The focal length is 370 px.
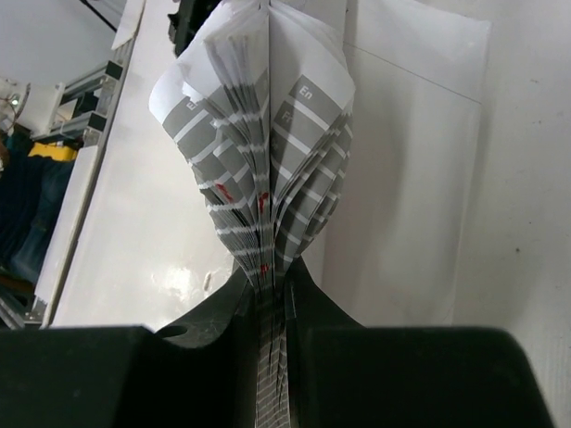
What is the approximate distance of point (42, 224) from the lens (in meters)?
1.18

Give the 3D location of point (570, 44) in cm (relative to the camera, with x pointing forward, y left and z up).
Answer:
(22.1, -17.5, 10.5)

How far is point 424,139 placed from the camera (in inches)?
10.22

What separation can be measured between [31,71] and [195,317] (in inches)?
88.11

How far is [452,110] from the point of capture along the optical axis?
10.07 inches

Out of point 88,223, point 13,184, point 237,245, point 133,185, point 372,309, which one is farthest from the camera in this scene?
point 13,184

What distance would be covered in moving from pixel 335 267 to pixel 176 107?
187 millimetres

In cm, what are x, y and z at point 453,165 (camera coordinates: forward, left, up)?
(24.8, -11.5, 3.3)

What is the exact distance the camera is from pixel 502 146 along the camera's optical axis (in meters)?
0.23

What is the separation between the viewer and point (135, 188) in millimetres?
580

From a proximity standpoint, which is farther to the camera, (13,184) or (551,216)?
(13,184)

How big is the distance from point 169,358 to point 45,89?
125.4 cm

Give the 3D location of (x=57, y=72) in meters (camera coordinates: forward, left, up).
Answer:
(1.859, 1.168, 0.723)

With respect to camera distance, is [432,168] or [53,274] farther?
[53,274]

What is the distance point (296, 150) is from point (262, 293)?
4.2cm

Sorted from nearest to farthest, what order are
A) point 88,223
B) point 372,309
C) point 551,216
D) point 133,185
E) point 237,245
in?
1. point 237,245
2. point 551,216
3. point 372,309
4. point 133,185
5. point 88,223

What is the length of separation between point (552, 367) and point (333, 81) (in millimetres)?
193

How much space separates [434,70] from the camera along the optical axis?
26.4cm

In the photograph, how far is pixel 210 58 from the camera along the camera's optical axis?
3.87 inches

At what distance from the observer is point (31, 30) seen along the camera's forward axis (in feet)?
5.66

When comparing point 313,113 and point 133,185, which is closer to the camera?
point 313,113

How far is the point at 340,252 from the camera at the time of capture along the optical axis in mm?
262

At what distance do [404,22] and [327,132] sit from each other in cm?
22.0
